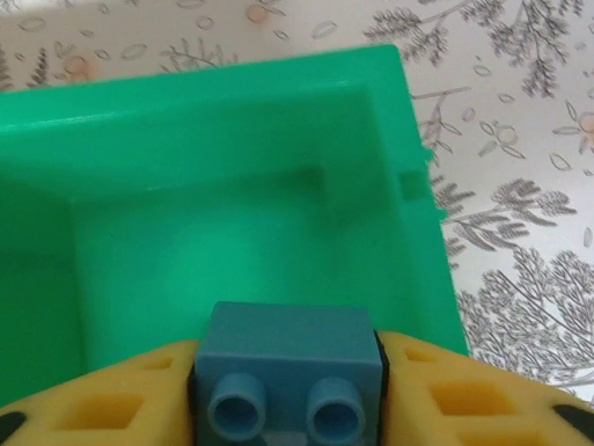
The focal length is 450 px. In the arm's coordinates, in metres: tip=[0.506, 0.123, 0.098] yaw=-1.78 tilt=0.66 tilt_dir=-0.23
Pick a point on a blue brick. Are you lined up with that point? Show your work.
Blue brick: at (286, 355)
Spot straight below the gripper: (285, 358)
Error right in the picture ≈ -0.001 m
Error up in the picture ≈ 0.004 m
Picture right, in the arm's axes = (cos(yaw), sin(yaw)) = (cos(-1.78), sin(-1.78)) = (-0.208, -0.978)
Picture up, in the arm's axes = (-sin(yaw), cos(yaw)) = (0.978, -0.208)
Move = error right × picture right + error up × picture up = -0.001 × (-0.208, -0.978) + 0.004 × (0.978, -0.208) = (0.004, 0.000) m
Goal = tip + move = (0.506, 0.123) + (0.004, 0.000) = (0.510, 0.123) m
Distance to move = √(0.004² + 0.000²) = 0.004 m
Lined up (within 0.02 m)? 0.004 < 0.02, so yes
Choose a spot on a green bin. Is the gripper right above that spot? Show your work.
Green bin: at (196, 245)
Spot straight below the gripper: (285, 358)
Error right in the picture ≈ -0.032 m
Error up in the picture ≈ 0.031 m
Picture right, in the arm's axes = (cos(yaw), sin(yaw)) = (cos(-1.78), sin(-1.78)) = (-0.208, -0.978)
Picture up, in the arm's axes = (-sin(yaw), cos(yaw)) = (0.978, -0.208)
Move = error right × picture right + error up × picture up = -0.032 × (-0.208, -0.978) + 0.031 × (0.978, -0.208) = (0.037, 0.025) m
Goal = tip + move = (0.506, 0.123) + (0.037, 0.025) = (0.543, 0.148) m
Distance to move = √(0.037² + 0.025²) = 0.045 m
Lined up (within 0.02 m)? 0.045 ≥ 0.02, so no
